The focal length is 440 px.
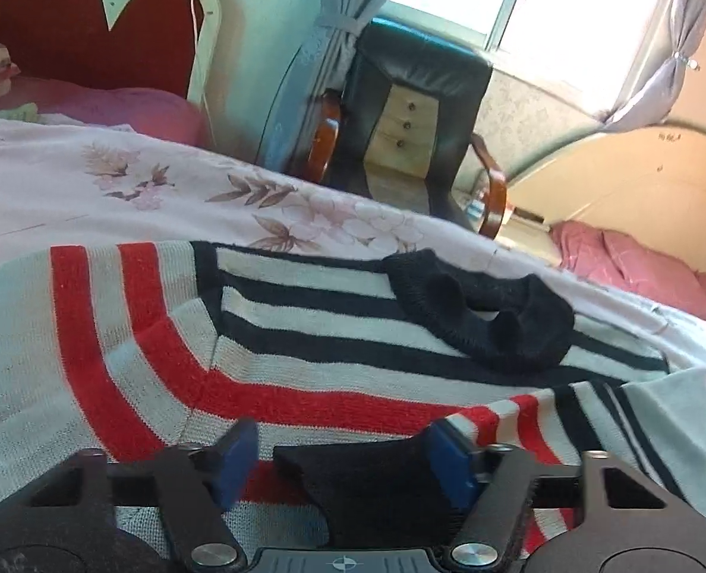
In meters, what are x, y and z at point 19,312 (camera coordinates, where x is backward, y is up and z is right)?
(-0.150, -0.008, -0.140)

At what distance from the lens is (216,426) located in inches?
5.83

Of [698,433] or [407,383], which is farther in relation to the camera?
[698,433]

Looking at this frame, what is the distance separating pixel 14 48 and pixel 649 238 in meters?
2.640

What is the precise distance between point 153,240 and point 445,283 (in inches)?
6.54

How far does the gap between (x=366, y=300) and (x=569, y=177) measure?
1601mm

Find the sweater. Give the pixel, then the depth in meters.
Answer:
(286, 361), 0.183 meters

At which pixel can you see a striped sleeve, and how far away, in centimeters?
(553, 426), 20.7 centimeters

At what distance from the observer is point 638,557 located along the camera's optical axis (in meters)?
0.051

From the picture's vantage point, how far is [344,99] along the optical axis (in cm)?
130.1

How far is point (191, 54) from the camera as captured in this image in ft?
4.116

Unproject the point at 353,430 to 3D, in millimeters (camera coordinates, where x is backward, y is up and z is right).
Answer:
(-167, -55, 0)

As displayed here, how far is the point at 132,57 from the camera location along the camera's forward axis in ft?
4.018

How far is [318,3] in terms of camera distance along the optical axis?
4.065 feet

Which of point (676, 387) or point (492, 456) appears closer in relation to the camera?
point (492, 456)

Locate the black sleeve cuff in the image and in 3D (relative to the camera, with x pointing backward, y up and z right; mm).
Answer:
(375, 486), at (-133, -63, 7)

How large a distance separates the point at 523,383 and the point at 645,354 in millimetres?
152

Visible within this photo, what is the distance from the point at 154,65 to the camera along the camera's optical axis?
125.1 cm

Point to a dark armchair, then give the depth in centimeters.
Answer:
(416, 105), 132.6 centimeters

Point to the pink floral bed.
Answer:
(18, 195)

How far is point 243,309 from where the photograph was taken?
0.199 m

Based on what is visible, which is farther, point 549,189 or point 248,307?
point 549,189
